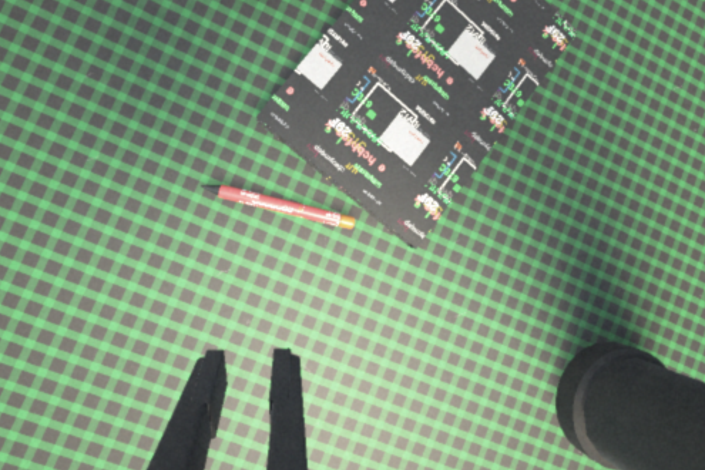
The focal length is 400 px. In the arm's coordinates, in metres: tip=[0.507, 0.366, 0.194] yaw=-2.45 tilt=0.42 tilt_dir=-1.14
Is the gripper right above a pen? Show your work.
Pen: pixel (281, 205)
Where the gripper would land: (254, 283)
Error right in the picture ≈ 0.019 m
Error up in the picture ≈ 0.052 m
Picture right, in the arm's axes = (cos(yaw), sin(yaw)) = (cos(-2.45), sin(-2.45)) = (-0.770, -0.638)
Picture up, in the arm's axes = (-sin(yaw), cos(yaw)) = (0.638, -0.770)
Move = error right · picture right + error up · picture up = 0.019 · (-0.770, -0.638) + 0.052 · (0.638, -0.770) = (0.019, -0.052) m
New position = tip + move = (0.507, 0.366) + (0.019, -0.052) = (0.526, 0.314) m
Length of the move = √(0.019² + (-0.052)²) = 0.055 m
Lined up (within 0.02 m)? 0.055 ≥ 0.02, so no
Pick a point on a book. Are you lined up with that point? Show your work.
Book: pixel (419, 76)
Where the gripper would land: (254, 283)
Error right in the picture ≈ 0.116 m
Error up in the picture ≈ 0.143 m
Picture right, in the arm's axes = (cos(yaw), sin(yaw)) = (cos(-2.45), sin(-2.45)) = (-0.770, -0.638)
Picture up, in the arm's axes = (-sin(yaw), cos(yaw)) = (0.638, -0.770)
Move = error right · picture right + error up · picture up = 0.116 · (-0.770, -0.638) + 0.143 · (0.638, -0.770) = (0.002, -0.184) m
New position = tip + move = (0.507, 0.366) + (0.002, -0.184) = (0.509, 0.182) m
Length of the move = √(0.002² + (-0.184)²) = 0.184 m
Lined up (within 0.02 m)? 0.184 ≥ 0.02, so no
